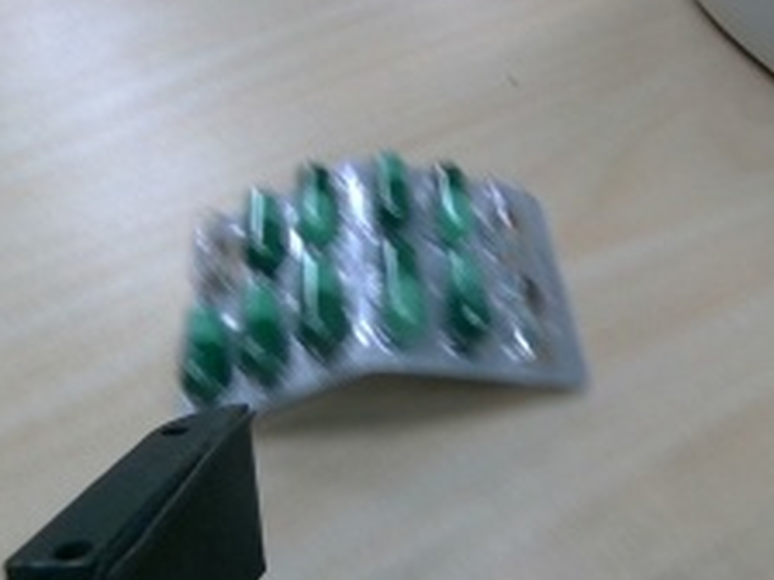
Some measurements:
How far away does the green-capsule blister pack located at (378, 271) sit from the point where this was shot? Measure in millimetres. 142
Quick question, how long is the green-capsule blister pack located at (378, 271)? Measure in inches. 3.0
